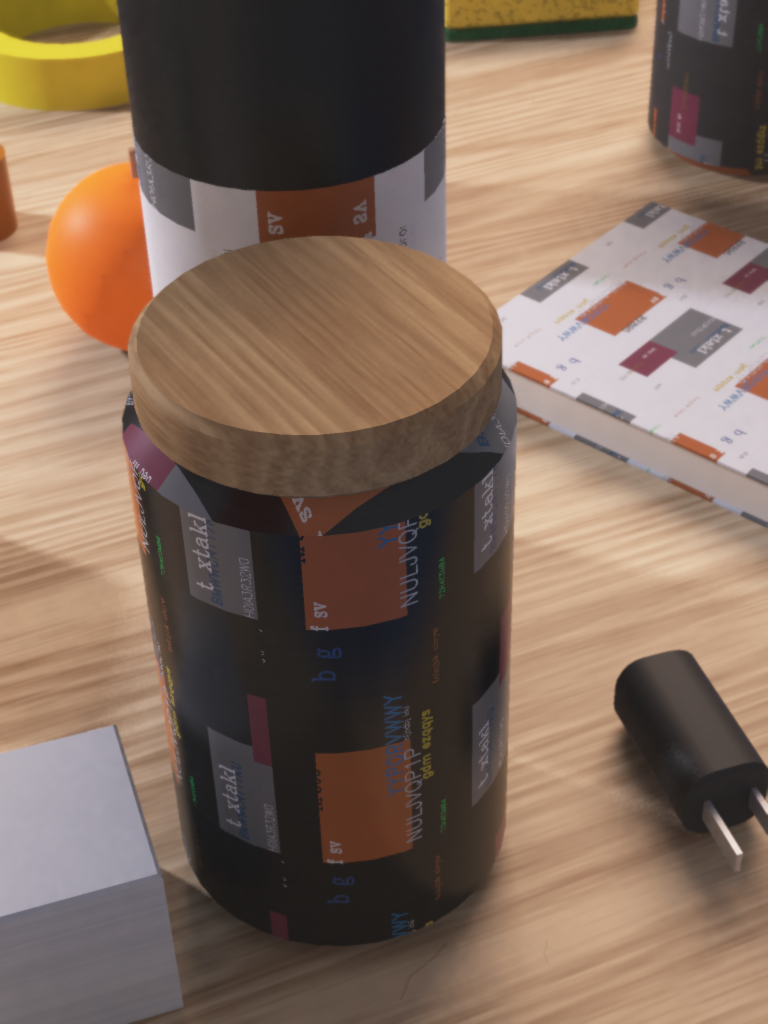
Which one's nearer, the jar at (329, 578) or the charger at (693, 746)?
The jar is closer to the camera.
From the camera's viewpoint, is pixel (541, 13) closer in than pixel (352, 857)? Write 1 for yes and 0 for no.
0
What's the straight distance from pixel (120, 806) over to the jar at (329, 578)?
That's roughly 8.9 centimetres.
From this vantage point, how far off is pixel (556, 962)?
Depth: 41.9 centimetres.
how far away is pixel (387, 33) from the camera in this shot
38.8 centimetres.
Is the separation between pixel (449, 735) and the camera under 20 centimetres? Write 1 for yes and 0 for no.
0
